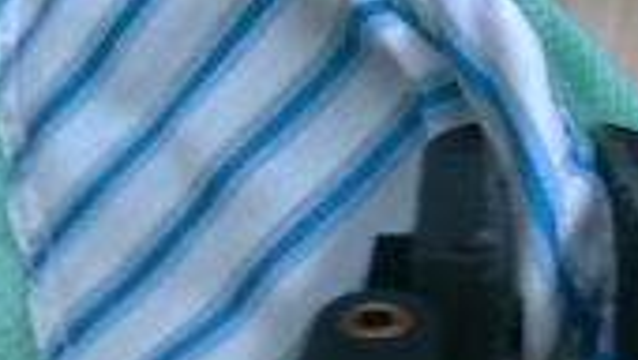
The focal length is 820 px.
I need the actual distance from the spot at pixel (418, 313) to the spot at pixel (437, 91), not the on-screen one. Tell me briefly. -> They're about 34mm apart.
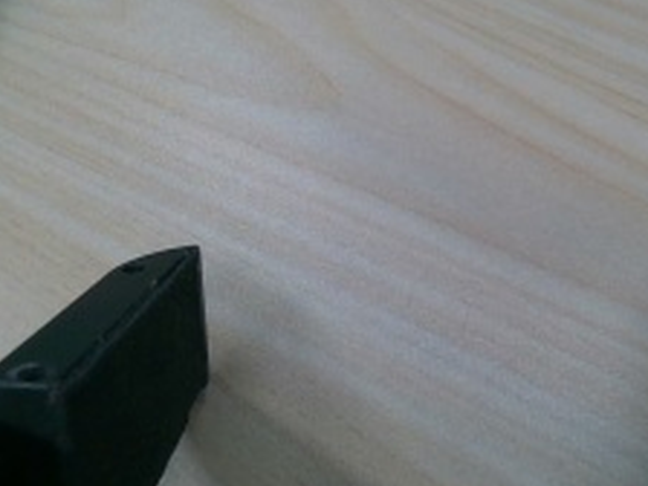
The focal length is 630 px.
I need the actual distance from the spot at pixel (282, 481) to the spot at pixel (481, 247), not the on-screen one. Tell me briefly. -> They're about 51mm apart.
